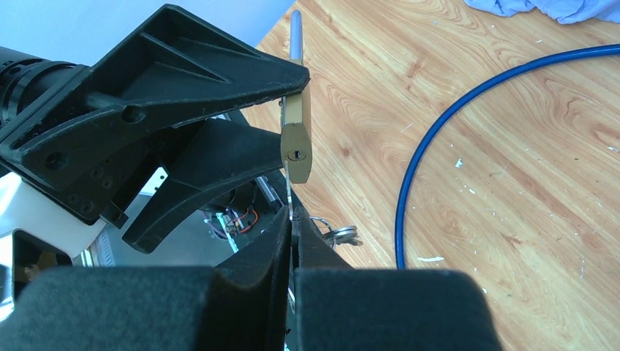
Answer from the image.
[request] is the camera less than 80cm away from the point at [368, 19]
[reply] Yes
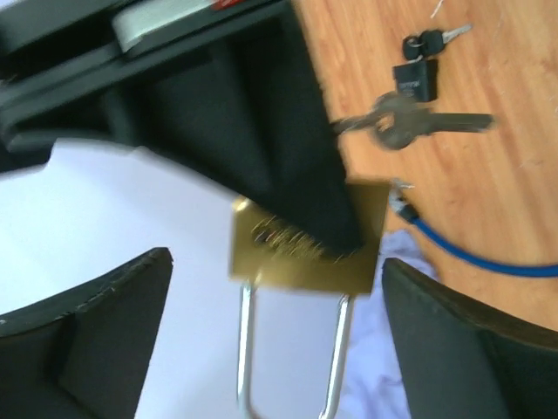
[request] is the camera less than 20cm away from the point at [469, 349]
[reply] Yes
